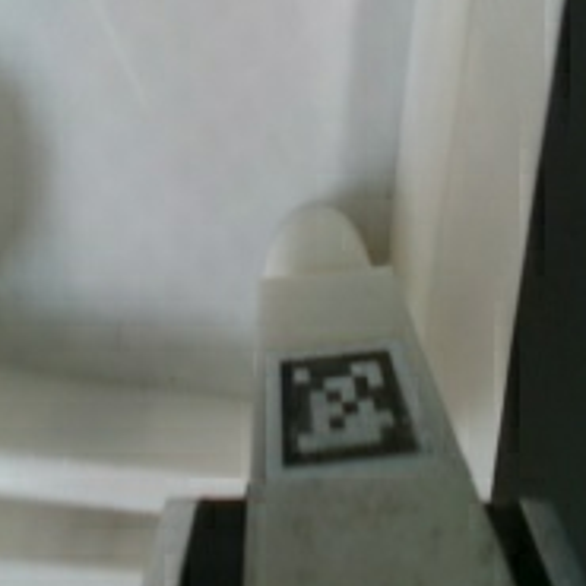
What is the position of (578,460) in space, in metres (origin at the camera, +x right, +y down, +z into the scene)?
(0.091, 0.030, 0.157)

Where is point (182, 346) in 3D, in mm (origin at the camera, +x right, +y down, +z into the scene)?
(-31, 8, 142)

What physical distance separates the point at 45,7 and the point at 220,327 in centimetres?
6.3

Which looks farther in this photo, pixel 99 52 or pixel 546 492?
pixel 546 492

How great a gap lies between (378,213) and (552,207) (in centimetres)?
5.2

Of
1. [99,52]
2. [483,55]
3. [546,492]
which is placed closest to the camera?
[483,55]

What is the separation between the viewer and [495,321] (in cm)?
11.8

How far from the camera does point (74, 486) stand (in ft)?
0.397

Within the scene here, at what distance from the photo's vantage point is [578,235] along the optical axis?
0.470 feet

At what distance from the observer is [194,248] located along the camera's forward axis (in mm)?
138

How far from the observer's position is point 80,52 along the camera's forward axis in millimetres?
129

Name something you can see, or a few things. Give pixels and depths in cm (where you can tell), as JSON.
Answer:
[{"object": "leg", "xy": [350, 397]}, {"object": "panel", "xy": [153, 207], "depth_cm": 13.6}]

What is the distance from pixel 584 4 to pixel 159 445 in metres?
0.130

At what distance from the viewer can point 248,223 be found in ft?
0.451

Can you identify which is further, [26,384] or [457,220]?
[26,384]

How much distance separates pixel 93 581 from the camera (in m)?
0.131

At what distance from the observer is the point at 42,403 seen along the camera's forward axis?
13.2 centimetres

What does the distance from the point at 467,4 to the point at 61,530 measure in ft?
0.389
